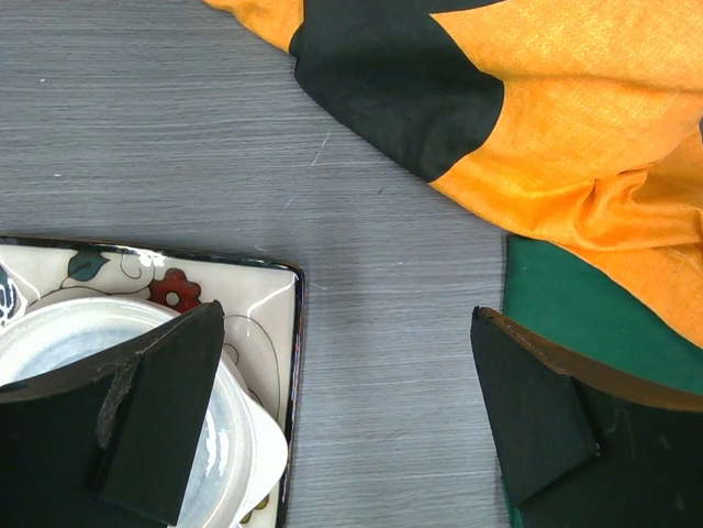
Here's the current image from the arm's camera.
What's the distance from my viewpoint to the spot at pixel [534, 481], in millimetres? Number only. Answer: 97
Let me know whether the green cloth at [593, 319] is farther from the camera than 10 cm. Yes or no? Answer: yes
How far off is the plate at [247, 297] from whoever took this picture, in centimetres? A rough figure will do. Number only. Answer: 28
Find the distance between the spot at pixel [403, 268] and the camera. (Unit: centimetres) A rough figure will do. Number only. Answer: 30
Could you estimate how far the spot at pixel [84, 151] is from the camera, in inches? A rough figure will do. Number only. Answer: 11
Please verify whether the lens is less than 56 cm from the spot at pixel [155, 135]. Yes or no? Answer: yes
